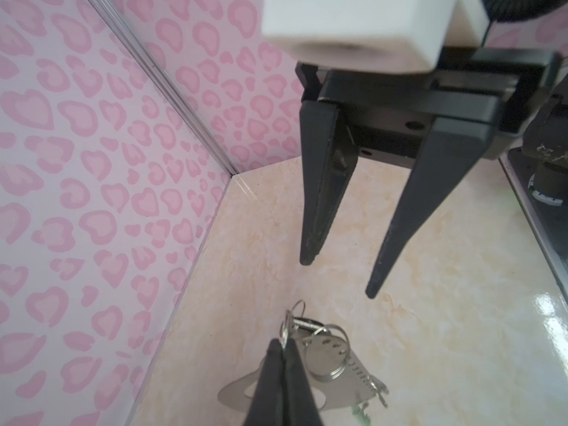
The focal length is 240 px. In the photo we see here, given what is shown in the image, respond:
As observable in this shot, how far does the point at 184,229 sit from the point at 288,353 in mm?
692

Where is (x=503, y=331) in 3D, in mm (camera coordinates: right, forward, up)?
(283, 315, -142)

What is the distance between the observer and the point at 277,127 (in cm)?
76.7

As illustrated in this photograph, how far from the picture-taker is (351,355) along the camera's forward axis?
126mm

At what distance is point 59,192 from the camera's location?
46.9cm

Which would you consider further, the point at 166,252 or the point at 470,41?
the point at 166,252

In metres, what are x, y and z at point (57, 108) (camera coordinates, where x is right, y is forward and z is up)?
(-0.461, 0.487, 0.199)

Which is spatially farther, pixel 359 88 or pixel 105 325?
pixel 105 325

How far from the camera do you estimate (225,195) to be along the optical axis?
2.739ft

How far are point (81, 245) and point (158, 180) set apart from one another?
23.5 cm

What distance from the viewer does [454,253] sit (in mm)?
396

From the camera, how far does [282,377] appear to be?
0.241 ft

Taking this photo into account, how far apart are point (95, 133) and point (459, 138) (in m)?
0.682

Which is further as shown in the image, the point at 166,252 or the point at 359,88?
the point at 166,252

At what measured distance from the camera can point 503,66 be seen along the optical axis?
0.088 meters

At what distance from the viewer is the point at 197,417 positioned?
16.89 inches

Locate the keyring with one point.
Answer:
(338, 371)

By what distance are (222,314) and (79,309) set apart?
0.275 metres
